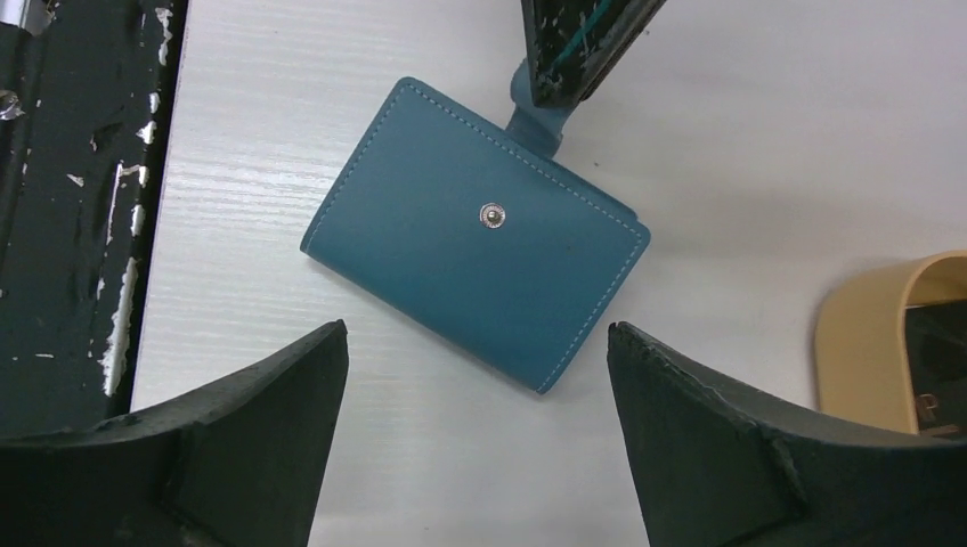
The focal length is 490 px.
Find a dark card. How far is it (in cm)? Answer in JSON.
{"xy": [935, 321], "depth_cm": 21.1}
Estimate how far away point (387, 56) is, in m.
0.208
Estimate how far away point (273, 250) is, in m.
0.185
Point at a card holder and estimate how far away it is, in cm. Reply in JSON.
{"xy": [461, 227], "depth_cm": 17.6}
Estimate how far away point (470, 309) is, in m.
0.177
